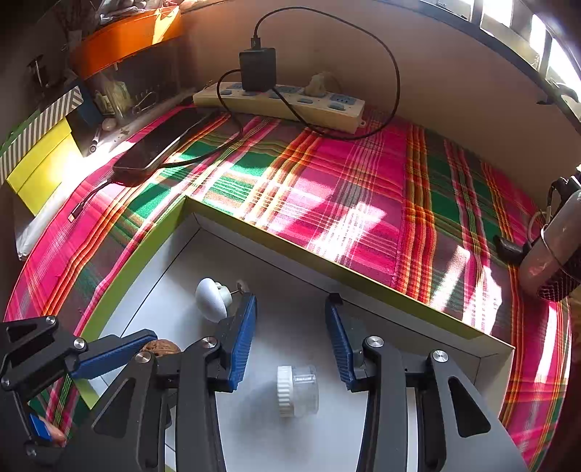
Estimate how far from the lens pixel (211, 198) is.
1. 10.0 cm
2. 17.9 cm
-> 2.
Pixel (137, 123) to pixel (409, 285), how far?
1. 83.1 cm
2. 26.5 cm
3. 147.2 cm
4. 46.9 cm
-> 4.
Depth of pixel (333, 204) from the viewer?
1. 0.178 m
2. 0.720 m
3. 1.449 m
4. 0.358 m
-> 1.
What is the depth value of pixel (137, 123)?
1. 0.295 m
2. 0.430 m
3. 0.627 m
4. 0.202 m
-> 1.
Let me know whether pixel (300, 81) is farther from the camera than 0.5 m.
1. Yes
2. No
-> 2.
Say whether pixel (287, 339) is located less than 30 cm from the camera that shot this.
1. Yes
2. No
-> 1.
